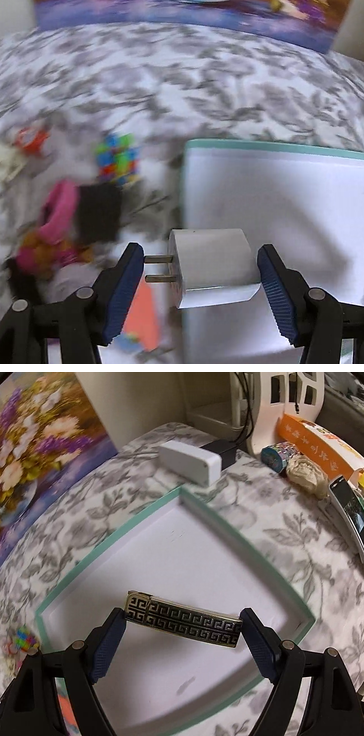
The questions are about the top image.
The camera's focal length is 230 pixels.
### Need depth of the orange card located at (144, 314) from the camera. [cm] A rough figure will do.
around 17 cm

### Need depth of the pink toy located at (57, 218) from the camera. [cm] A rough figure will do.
around 17 cm

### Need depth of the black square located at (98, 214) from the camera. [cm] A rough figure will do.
around 19 cm

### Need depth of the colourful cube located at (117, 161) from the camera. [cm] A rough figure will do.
around 19 cm

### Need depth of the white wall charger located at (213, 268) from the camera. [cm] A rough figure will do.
around 10 cm

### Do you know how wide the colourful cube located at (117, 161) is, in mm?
around 37 mm

